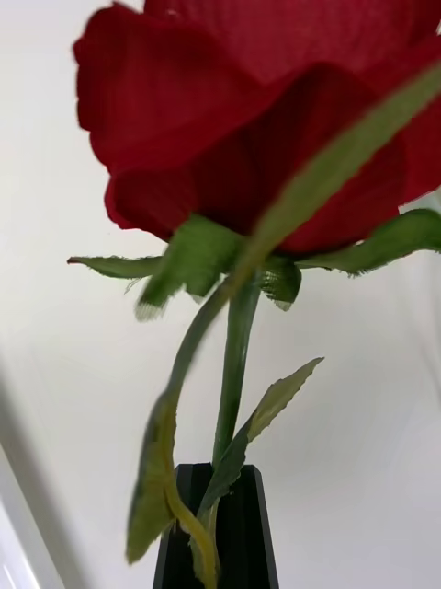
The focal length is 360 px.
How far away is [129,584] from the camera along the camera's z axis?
0.30 meters

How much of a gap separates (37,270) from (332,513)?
1.099 ft

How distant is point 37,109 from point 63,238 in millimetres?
101

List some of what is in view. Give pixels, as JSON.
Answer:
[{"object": "bloom", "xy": [266, 121]}]

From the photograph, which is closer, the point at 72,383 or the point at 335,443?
the point at 72,383

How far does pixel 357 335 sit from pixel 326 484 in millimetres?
139

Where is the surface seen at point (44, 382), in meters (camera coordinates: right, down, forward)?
(-0.139, 0.070, 0.287)

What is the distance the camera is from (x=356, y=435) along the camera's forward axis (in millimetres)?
329

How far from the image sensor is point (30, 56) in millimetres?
275

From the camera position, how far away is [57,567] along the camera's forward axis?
295 millimetres

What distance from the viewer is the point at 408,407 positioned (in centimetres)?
33.6

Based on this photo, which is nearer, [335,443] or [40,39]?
[40,39]

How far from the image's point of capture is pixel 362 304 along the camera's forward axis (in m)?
0.32

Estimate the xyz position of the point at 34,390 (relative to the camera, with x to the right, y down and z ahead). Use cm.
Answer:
(-14.7, 7.7, 28.6)

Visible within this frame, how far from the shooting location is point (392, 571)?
34.2cm

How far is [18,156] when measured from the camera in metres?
0.28

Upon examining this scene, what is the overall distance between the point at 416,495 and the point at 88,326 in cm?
34.3
